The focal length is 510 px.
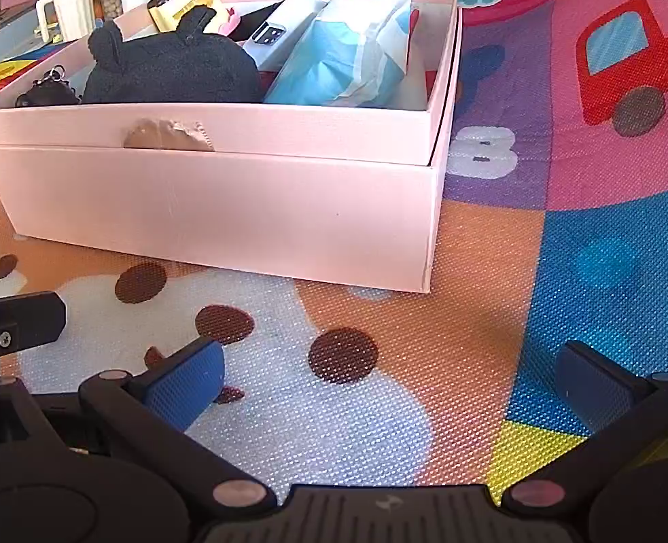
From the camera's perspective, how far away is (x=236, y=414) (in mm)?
146

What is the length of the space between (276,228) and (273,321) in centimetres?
3.1

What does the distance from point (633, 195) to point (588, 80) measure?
0.265 feet

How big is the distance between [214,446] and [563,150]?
188 millimetres

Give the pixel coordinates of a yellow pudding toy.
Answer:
[181, 1]

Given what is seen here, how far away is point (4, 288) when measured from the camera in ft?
0.62

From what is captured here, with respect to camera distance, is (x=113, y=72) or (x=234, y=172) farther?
(x=113, y=72)

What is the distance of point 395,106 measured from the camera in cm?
16.9

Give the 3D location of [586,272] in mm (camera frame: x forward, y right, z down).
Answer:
(163, 88, 2)

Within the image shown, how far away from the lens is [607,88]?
202 mm

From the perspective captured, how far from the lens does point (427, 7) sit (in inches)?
10.49

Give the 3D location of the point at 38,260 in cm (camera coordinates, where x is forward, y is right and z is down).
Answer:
(20.2, -13.4, -0.2)

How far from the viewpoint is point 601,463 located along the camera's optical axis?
0.06 m

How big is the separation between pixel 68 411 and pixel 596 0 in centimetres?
31.0

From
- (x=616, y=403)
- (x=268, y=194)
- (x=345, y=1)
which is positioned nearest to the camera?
(x=616, y=403)

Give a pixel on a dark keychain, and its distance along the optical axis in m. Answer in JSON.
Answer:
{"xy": [45, 93], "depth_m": 0.190}

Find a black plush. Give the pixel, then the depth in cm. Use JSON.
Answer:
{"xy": [171, 66], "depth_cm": 19.4}

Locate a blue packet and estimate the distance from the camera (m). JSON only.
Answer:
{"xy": [355, 52], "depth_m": 0.177}

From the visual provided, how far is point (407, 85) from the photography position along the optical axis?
17.2 cm

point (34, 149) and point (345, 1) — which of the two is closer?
point (34, 149)

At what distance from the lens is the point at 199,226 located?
175 millimetres

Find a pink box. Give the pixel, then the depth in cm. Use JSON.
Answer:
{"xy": [219, 202], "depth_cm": 16.4}
